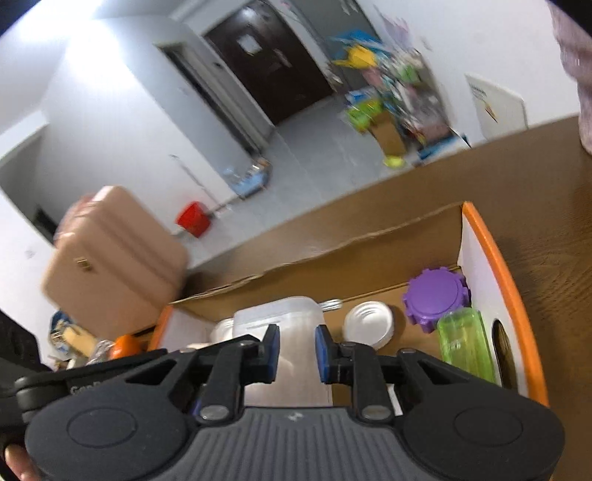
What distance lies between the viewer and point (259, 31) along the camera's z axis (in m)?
3.011

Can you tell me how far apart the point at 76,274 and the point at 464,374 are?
48.8cm

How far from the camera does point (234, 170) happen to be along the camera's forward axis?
9.419 feet

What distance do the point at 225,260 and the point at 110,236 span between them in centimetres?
19.9

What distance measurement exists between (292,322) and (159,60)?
3391 millimetres

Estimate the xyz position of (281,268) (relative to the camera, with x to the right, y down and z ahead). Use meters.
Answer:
(-0.013, 0.003, 0.236)

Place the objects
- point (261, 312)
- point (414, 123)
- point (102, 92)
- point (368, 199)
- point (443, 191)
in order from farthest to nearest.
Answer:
1. point (102, 92)
2. point (414, 123)
3. point (368, 199)
4. point (443, 191)
5. point (261, 312)

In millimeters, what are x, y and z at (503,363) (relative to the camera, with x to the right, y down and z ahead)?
(121, 57, 120)

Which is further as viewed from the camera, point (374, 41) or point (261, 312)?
point (374, 41)

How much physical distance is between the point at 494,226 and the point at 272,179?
2712 mm

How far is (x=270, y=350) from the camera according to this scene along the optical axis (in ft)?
0.367

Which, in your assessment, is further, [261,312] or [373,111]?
[373,111]

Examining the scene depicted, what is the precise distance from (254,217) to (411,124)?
1536 millimetres

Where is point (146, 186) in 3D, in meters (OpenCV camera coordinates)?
(-1.669, -0.877, 2.645)

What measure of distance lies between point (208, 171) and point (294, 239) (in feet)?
8.224

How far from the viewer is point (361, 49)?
165.7 centimetres

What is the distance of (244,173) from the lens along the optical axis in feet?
9.914

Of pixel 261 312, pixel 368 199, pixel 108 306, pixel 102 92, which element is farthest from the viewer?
pixel 102 92

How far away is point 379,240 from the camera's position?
0.197m

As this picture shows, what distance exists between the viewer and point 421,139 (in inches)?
62.09

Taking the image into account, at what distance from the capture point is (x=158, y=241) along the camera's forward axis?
423 millimetres

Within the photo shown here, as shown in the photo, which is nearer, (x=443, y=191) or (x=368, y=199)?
(x=443, y=191)

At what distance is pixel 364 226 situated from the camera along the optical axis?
1.046ft
